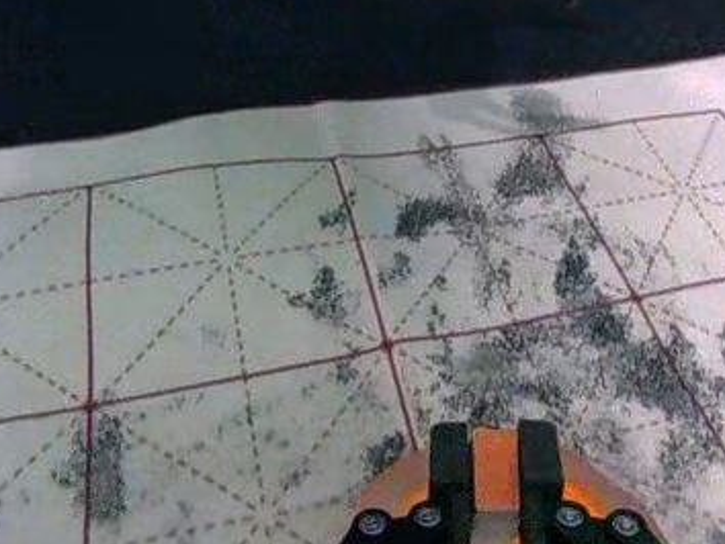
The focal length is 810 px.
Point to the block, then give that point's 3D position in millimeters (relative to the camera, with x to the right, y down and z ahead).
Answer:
(498, 475), at (26, 39, 156)

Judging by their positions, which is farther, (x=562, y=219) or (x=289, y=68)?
(x=289, y=68)

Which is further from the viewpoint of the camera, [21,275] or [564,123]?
[564,123]

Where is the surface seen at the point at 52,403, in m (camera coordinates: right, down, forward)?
(-0.098, 0.041, 0.275)

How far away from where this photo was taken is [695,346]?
0.941ft

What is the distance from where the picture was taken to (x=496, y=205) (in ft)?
1.09

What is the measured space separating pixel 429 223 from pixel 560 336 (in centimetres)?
7.2

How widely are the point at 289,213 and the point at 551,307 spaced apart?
110 mm

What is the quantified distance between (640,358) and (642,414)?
0.02 m

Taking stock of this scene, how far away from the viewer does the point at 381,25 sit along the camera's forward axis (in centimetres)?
41.9

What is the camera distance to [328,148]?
35.6 centimetres

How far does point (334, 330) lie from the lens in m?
0.29

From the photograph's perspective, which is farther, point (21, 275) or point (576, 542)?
point (21, 275)

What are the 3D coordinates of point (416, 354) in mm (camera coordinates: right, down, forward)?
(20, 28, 285)

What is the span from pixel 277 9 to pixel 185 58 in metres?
0.06

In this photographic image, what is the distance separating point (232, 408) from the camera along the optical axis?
0.27m

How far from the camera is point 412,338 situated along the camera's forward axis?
29.0 centimetres

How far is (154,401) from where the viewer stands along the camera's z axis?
276 millimetres

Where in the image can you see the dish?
(398,491)
